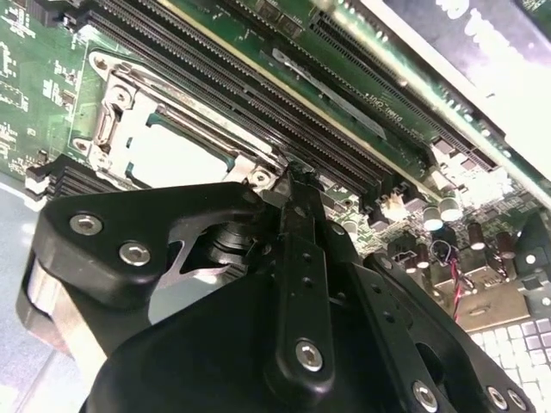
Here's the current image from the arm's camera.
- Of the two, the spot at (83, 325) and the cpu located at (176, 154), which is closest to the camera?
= spot at (83, 325)
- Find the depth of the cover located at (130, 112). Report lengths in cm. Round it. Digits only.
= 14
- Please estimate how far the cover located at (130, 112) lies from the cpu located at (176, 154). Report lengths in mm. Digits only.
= 26
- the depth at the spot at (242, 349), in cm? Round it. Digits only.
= 7
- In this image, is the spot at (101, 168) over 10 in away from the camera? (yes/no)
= No
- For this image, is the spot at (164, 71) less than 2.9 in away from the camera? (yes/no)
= No
